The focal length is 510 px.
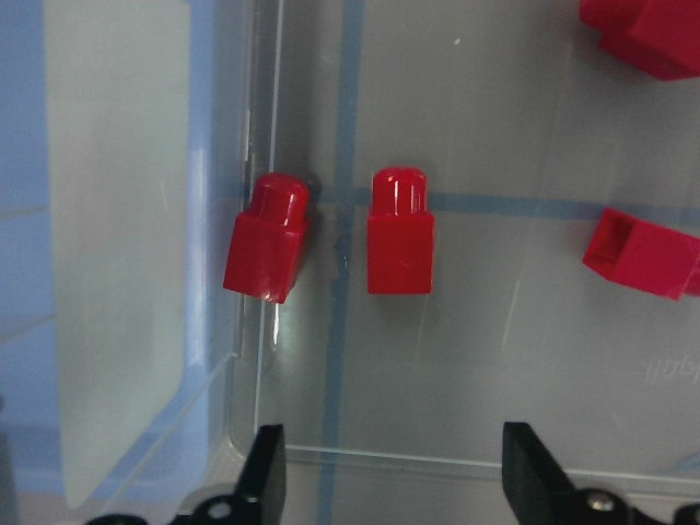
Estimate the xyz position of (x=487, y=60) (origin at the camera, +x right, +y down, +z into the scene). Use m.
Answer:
(0.065, -0.099, 0.246)

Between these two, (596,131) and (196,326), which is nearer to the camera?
(196,326)

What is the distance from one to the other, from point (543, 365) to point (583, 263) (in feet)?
0.213

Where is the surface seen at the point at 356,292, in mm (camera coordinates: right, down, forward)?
(2, 15, 280)

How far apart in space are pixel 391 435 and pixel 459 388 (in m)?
0.051

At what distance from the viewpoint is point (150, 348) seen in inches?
7.11

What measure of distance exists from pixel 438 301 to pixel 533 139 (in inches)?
3.84

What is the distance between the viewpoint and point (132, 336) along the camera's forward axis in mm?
166

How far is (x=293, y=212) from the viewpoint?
0.237 meters

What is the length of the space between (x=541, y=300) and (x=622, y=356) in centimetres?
5.9

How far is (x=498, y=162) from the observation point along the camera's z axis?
0.850 feet

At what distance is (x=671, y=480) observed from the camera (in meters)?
0.309

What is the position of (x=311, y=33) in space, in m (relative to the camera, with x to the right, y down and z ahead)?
(-0.020, -0.111, 0.244)

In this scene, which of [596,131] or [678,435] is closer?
[596,131]

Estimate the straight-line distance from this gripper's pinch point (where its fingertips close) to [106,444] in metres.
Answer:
0.089

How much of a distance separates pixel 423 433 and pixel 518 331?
3.28 inches

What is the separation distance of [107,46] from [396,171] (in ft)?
0.445

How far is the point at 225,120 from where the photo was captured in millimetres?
233

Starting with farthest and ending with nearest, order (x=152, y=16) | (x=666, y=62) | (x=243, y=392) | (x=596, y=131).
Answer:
1. (x=243, y=392)
2. (x=596, y=131)
3. (x=666, y=62)
4. (x=152, y=16)

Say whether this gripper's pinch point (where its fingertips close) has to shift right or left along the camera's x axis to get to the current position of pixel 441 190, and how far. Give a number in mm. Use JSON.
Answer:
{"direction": "right", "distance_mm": 34}

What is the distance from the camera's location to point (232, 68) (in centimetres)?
23.5

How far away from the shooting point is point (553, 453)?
30.5 centimetres

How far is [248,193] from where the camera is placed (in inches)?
10.39

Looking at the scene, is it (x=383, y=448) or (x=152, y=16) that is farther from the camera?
(x=383, y=448)

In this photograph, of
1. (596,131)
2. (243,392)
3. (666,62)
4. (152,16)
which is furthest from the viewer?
(243,392)

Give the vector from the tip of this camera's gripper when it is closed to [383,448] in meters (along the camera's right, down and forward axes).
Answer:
(0.006, 0.054, 0.147)

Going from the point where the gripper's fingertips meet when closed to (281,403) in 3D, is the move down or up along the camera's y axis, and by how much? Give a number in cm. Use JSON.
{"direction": "down", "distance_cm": 2.4}
